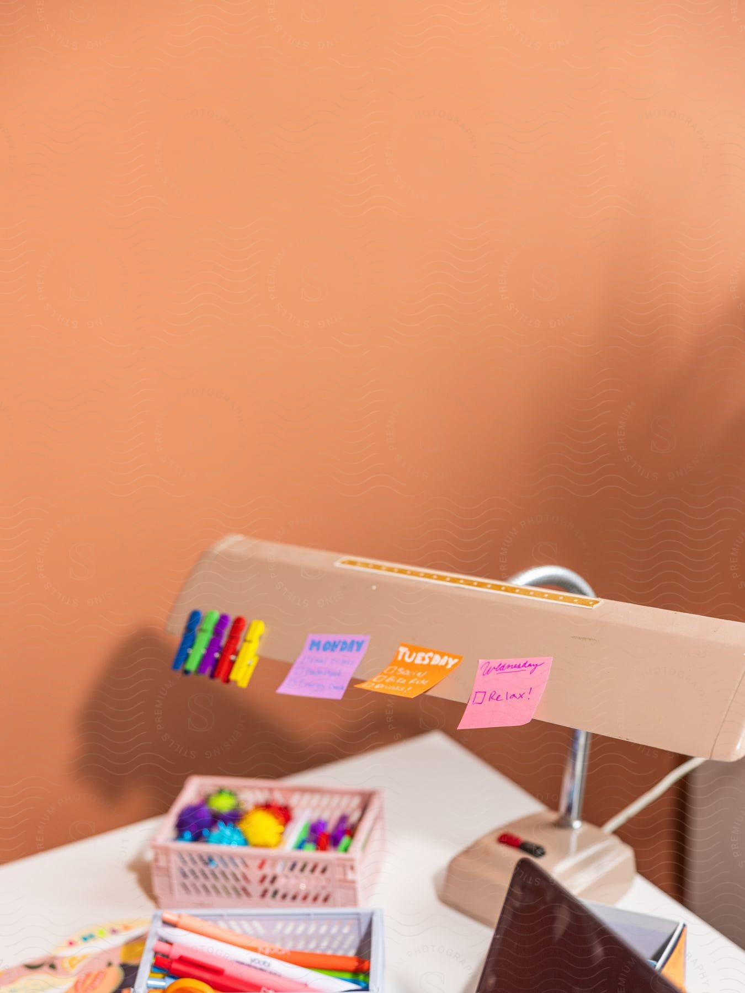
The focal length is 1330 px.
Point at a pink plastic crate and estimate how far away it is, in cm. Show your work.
Pixel: (270, 865)
Endpoints: (153, 863), (383, 839)
Span in pixels = sqrt((383 - 153)^2 + (863 - 839)^2) = 231 px
True span ≈ 21.4 cm
Depth = focal length * true span / span in pixels = 1330 * 21.4 / 231 = 123.2 cm
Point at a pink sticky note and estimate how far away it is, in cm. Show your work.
Pixel: (506, 692)
Endpoints: (459, 727), (551, 658)
Span in pixels = sqrt((551 - 459)^2 + (727 - 658)^2) = 115 px
True span ≈ 9.5 cm
Depth = focal length * true span / span in pixels = 1330 * 9.5 / 115 = 109.9 cm
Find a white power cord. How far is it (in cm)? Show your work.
Pixel: (650, 795)
Endpoints: (603, 830), (704, 759)
Span in pixels = sqrt((704 - 603)^2 + (830 - 759)^2) = 123 px
True span ≈ 13.7 cm
Depth = focal length * true span / span in pixels = 1330 * 13.7 / 123 = 148.1 cm
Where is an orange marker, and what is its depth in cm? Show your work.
Pixel: (266, 948)
Endpoints: (163, 918), (367, 970)
Span in pixels = sqrt((367 - 163)^2 + (970 - 918)^2) = 211 px
True span ≈ 18.2 cm
Depth = focal length * true span / span in pixels = 1330 * 18.2 / 211 = 114.7 cm
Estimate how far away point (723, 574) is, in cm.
159.6
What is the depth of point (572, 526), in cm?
163.1
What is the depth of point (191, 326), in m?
1.385
